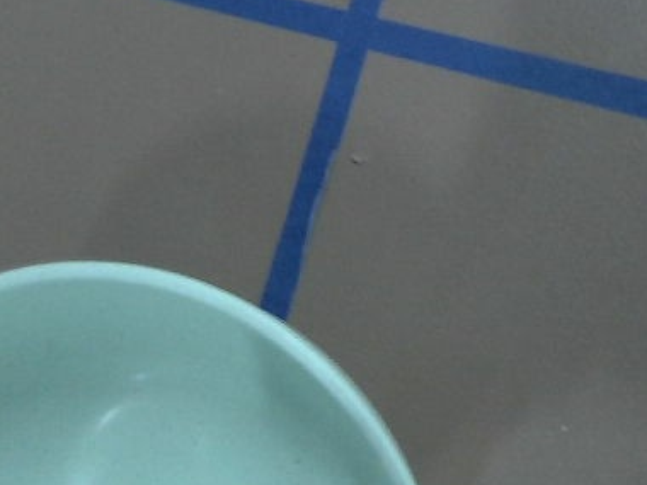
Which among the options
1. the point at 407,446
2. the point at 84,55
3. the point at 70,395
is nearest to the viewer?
the point at 70,395

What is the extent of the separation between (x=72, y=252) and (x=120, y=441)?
84 millimetres

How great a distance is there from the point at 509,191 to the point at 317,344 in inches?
2.84

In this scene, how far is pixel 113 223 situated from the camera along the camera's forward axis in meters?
0.261

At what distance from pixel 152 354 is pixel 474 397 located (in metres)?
0.088

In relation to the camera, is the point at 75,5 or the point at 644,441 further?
the point at 75,5

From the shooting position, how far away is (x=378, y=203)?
23.2cm

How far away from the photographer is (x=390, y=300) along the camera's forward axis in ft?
0.753

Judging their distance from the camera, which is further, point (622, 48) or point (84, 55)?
point (84, 55)

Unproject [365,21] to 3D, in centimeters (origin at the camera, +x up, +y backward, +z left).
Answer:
(6.7, -23.4, -1.3)

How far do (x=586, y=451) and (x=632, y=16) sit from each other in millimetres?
119

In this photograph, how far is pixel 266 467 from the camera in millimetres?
198

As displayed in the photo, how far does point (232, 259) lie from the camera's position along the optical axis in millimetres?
246

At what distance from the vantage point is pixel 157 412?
20.1 cm

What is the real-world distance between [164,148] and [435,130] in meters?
0.089

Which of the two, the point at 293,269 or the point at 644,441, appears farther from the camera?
the point at 293,269

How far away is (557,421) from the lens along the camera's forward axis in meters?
0.213

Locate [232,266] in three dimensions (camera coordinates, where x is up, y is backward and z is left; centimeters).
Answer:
(-0.7, -24.6, 2.8)

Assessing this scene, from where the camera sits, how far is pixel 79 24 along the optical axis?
0.268m

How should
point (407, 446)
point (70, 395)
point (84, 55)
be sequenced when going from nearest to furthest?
point (70, 395) → point (407, 446) → point (84, 55)

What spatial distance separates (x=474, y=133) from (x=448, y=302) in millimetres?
49

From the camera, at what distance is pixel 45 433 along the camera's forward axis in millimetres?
199

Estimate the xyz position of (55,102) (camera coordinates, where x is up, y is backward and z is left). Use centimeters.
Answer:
(4.8, -27.0, 9.1)
